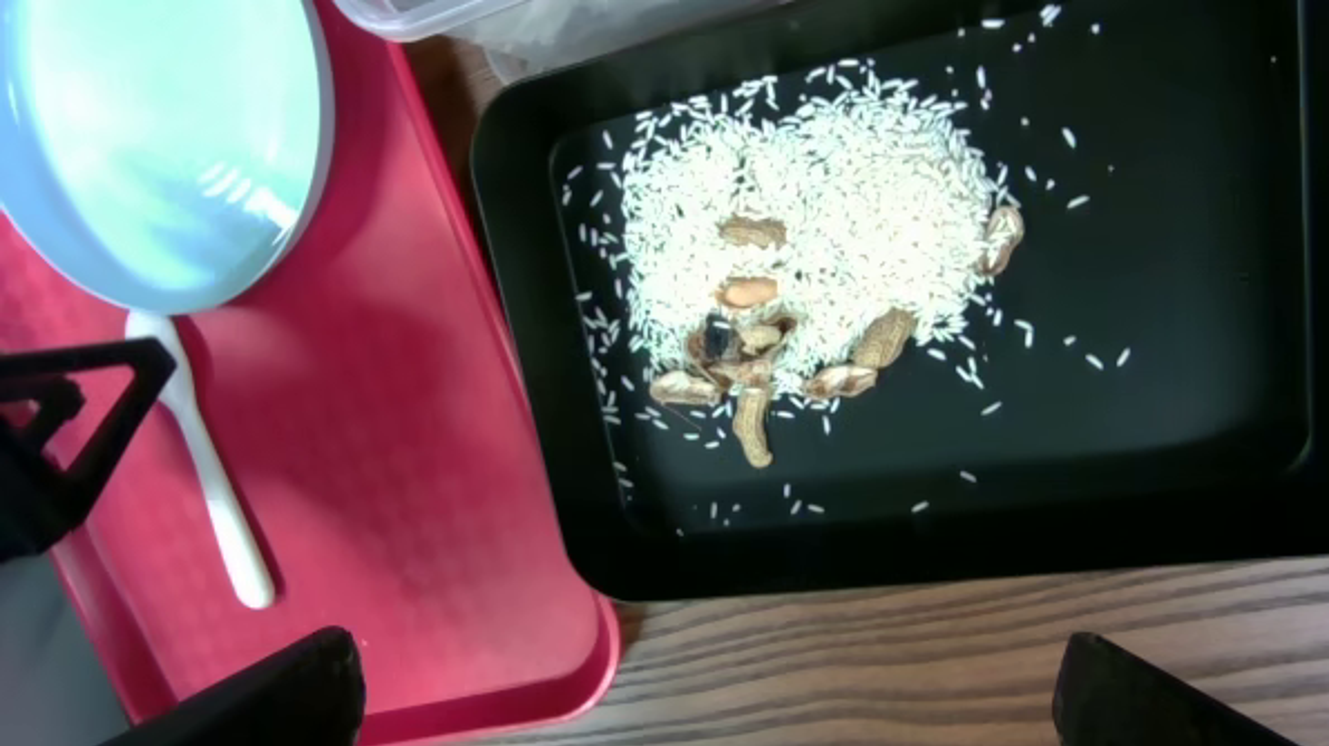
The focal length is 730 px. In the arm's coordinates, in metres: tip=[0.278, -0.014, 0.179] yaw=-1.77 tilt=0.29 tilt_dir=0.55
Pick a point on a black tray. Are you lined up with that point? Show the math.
Black tray: at (1229, 450)
Where the gripper would land: (810, 389)
Gap right in the picture ≈ 0.143 m
Gap up in the picture ≈ -0.014 m
Picture right, in the arm's axes = (cos(yaw), sin(yaw)) = (cos(-1.77), sin(-1.77)) = (-0.198, -0.980)
Picture up, in the arm's axes = (-sin(yaw), cos(yaw)) = (0.980, -0.198)
Move = gap right × picture right + gap up × picture up = 0.143 × (-0.198, -0.980) + (-0.014) × (0.980, -0.198) = (-0.042, -0.137) m
New position = tip + move = (0.278, -0.014) + (-0.042, -0.137) = (0.236, -0.151) m
Distance to move = √((-0.042)² + (-0.137)²) = 0.143 m
Lined up (within 0.02 m)? 0.143 ≥ 0.02, so no
